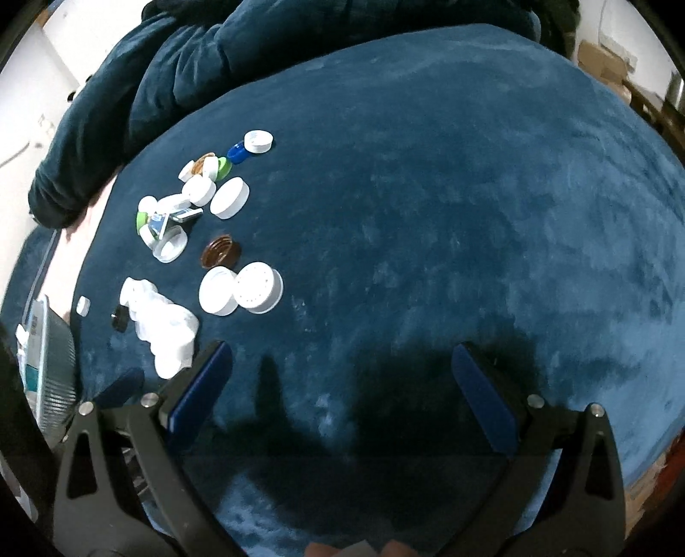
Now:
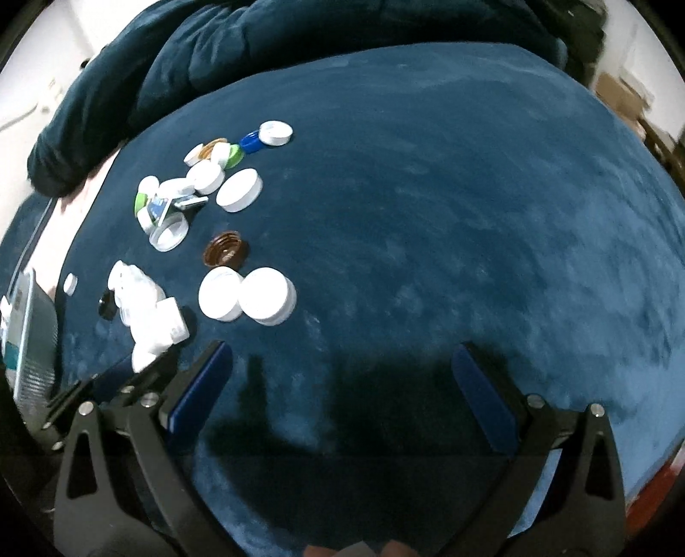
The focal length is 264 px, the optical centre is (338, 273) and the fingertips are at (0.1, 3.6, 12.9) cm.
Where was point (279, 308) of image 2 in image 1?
[268, 295]
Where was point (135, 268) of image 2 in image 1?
[147, 283]
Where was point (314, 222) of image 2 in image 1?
[298, 217]
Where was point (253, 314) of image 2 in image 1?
[246, 305]
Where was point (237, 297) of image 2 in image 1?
[231, 292]
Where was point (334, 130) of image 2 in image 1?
[313, 130]
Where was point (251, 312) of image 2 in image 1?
[245, 303]
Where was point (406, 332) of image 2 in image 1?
[386, 306]
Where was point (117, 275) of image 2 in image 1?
[129, 291]
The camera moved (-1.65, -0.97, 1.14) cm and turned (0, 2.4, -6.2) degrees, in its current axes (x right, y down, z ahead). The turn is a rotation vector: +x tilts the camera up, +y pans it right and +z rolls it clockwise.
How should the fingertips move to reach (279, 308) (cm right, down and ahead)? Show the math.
Match in image 1: (268, 295)
Lens distortion: small
Without the rotation = (268, 295) rotated by (0, -2.4, 6.2) degrees = (254, 287)
Shift in x = 254 - 279 = -25 px
Pixels from centre = 254 - 338 = -84 px
Depth = (focal length * move right - pixels from centre * move ahead) / shift = (264 * (-1.65) - (-84) * 1.14) / (-25) = (-435.6 - (-95.76)) / (-25) = -339.84 / (-25) = 13.6 cm
Right of the camera = (x - centre x) * depth / focal length = (279 - 338) * 13.6 / 264 = -3.0 cm
Down from the camera = (y - centre y) * depth / focal length = (308 - 273) * 13.6 / 264 = 1.8 cm
Offset = (right, down, depth) - fingertips = (-3.0, 1.8, 13.6) - (0.1, 3.6, 12.9) = (-3.1, -1.8, 0.7) cm
Would the fingertips close on that exact spot? maybe
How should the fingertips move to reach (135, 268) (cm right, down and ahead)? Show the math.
Match in image 1: (147, 283)
Lens distortion: too large to triangulate
Estimated depth ≈ 17.8 cm
Right of the camera ≈ -17.5 cm
Down from the camera ≈ -0.4 cm
Offset = (right, down, depth) - fingertips = (-17.5, -0.4, 17.8) - (0.1, 3.6, 12.9) = (-17.6, -4.0, 4.9) cm
Would the fingertips close on that exact spot? no
